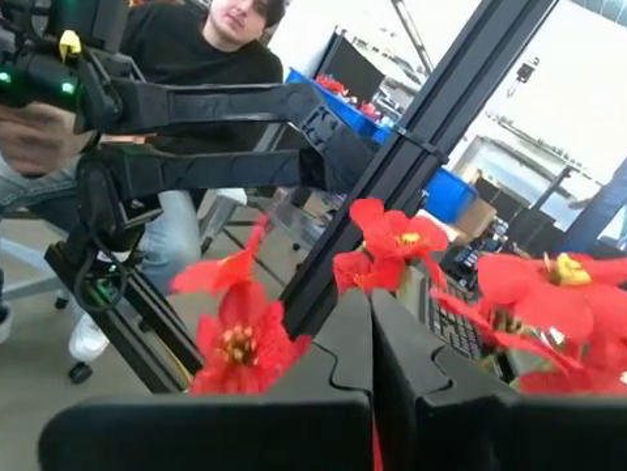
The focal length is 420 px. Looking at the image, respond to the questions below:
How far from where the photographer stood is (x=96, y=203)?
1.388 feet

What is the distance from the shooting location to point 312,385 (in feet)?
0.198

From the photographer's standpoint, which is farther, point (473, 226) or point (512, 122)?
point (512, 122)

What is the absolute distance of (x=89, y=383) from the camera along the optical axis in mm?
1378

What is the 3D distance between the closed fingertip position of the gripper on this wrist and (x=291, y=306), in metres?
0.224

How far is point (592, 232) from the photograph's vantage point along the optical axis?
1029 mm

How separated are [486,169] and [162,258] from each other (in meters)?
4.192

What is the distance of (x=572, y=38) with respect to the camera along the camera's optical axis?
369.3cm

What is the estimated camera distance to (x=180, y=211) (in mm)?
1200

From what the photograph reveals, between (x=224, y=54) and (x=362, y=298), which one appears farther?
(x=224, y=54)

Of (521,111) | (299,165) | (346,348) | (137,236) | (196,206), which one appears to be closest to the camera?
(346,348)

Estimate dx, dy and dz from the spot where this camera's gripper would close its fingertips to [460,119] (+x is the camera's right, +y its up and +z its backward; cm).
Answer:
(8.3, 9.5, -16.5)

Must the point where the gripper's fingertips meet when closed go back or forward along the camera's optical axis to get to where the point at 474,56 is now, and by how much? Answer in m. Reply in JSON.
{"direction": "forward", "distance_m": 0.155}

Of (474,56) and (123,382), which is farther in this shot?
(123,382)

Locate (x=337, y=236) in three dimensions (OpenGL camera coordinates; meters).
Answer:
(0.018, -0.001, -0.311)

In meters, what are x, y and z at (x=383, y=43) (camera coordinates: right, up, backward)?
(0.662, 1.801, -3.943)

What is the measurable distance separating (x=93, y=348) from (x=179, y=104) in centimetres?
122.8

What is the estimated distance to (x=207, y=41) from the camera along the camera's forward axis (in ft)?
3.863

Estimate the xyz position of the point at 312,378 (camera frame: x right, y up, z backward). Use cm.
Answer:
(0.0, -2.1, -6.2)

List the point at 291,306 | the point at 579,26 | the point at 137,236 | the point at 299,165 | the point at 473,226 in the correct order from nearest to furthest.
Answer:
1. the point at 291,306
2. the point at 299,165
3. the point at 137,236
4. the point at 473,226
5. the point at 579,26

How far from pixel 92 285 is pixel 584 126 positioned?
4.701m

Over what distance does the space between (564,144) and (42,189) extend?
4478 millimetres

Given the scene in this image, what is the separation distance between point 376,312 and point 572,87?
4.856m

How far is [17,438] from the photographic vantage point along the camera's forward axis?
1.127m

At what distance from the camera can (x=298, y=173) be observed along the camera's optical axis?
405mm

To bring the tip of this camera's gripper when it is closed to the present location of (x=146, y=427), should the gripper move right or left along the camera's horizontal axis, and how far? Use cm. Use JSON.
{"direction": "left", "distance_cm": 2.8}

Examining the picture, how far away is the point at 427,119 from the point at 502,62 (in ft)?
0.185
